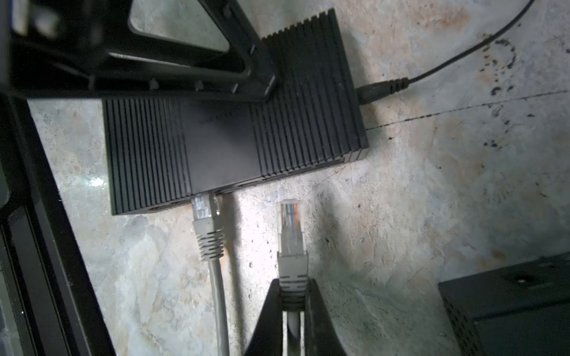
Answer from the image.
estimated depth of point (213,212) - 114 mm
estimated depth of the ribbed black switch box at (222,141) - 106 mm
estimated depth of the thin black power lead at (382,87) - 100 mm
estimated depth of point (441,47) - 109 mm
